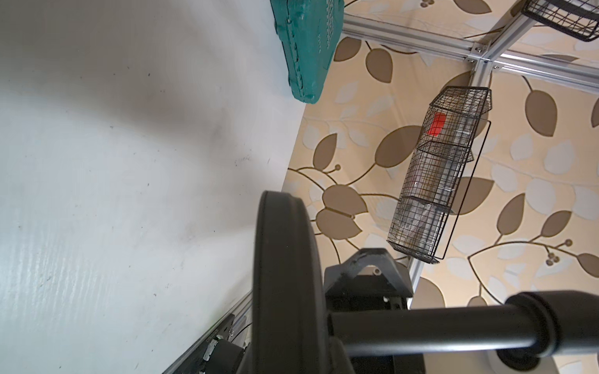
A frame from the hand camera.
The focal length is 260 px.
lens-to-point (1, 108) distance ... 12.6 centimetres
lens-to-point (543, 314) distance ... 12.3 centimetres
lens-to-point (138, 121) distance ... 20.5 centimetres
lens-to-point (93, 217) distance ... 18.7 centimetres
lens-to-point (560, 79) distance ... 66.5 centimetres
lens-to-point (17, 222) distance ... 14.2 centimetres
